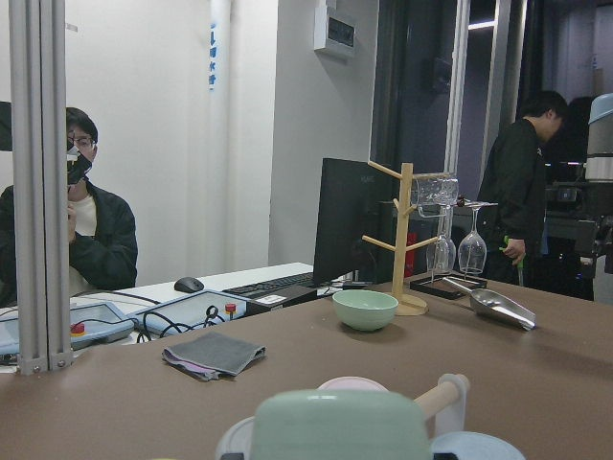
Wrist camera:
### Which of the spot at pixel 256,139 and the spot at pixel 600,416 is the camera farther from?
The spot at pixel 256,139.

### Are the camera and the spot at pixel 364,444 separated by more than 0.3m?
No.

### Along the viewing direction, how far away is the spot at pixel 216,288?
~1.47m.

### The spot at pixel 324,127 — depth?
~2.85m.

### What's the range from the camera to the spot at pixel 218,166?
~2.74m.

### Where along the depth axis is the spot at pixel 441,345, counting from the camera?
~0.83m.

